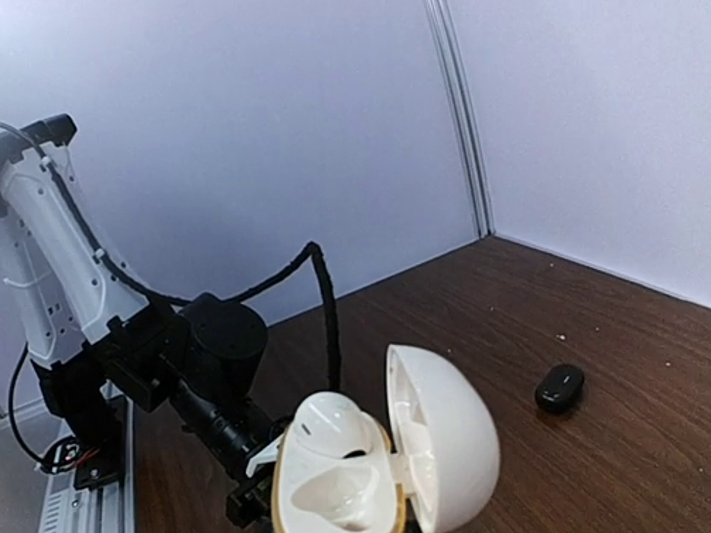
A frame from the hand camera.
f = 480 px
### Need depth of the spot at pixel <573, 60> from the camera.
23.9 inches

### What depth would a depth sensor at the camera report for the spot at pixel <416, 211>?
35.6 inches

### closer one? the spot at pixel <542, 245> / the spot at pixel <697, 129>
the spot at pixel <697, 129>

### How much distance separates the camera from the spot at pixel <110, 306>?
14.2 inches

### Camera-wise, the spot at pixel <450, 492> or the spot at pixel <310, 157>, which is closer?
the spot at pixel <450, 492>

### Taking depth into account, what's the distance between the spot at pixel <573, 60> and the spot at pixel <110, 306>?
26.2 inches

